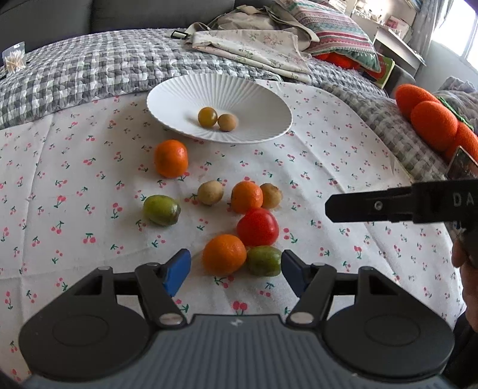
- grip width for the orange at pixel (224,254): 0.037 meters
- greater camera distance (the striped pillow at pixel (341,35), the white ribbed bowl at pixel (175,101)): the striped pillow
